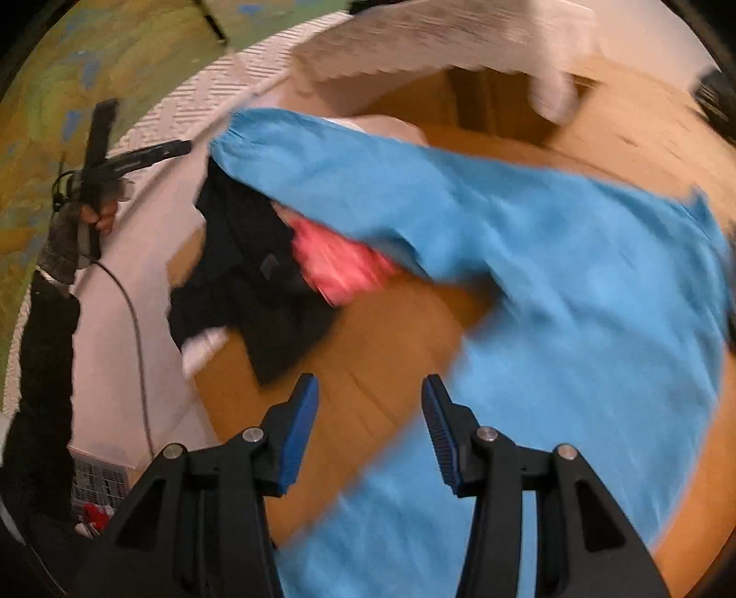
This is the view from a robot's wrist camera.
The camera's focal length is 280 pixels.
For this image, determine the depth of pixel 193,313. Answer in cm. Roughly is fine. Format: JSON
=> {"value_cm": 34}
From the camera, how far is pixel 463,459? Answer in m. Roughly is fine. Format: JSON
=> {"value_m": 0.07}
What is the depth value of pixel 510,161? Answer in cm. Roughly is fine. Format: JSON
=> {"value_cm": 42}
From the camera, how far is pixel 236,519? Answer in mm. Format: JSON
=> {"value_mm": 47}
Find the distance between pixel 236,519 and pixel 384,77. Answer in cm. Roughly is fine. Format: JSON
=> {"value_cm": 101}
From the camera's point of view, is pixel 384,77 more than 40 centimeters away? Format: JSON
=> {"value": true}
